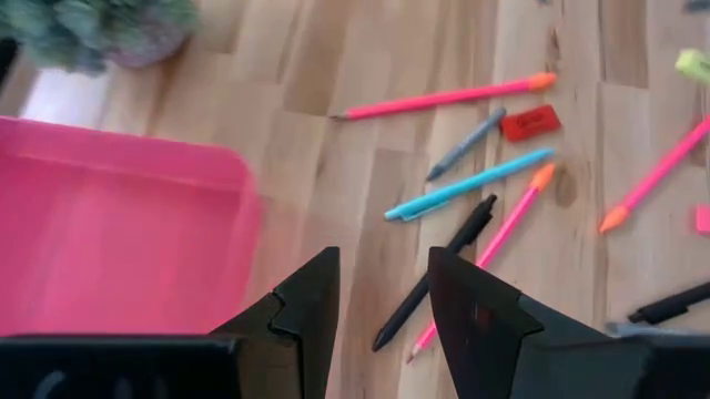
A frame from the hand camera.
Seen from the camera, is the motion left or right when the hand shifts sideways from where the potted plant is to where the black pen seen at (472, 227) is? Right.
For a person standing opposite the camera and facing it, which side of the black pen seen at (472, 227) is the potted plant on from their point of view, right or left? Right.
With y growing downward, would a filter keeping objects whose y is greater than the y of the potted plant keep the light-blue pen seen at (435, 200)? Yes.
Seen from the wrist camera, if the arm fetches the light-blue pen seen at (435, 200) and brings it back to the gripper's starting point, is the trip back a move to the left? Yes.
